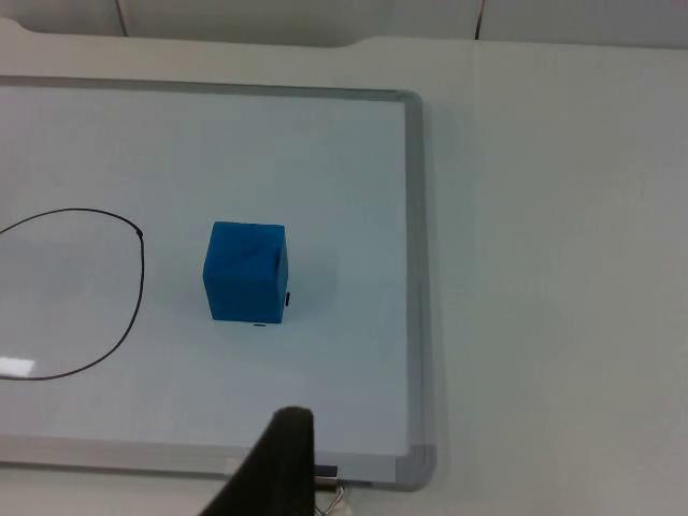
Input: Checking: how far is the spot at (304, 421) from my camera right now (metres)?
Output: 0.108 metres
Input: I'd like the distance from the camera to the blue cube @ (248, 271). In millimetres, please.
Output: 427 millimetres
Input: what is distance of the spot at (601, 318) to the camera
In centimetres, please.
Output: 47.0 centimetres
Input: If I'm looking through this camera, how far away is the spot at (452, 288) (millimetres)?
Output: 487 millimetres
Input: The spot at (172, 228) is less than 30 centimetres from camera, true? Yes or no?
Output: no
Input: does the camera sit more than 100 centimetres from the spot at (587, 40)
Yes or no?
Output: no
